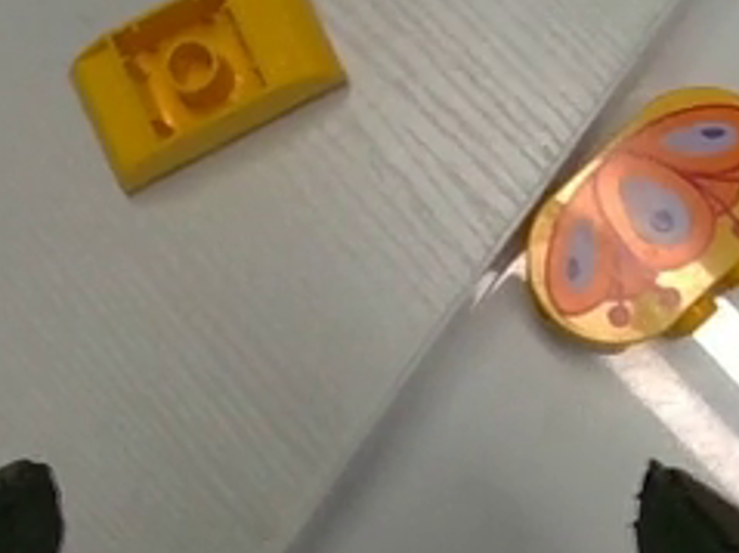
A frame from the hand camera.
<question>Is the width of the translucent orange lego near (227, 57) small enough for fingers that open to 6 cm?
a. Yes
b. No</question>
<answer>a</answer>
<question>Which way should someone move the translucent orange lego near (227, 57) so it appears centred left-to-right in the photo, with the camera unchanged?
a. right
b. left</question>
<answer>a</answer>
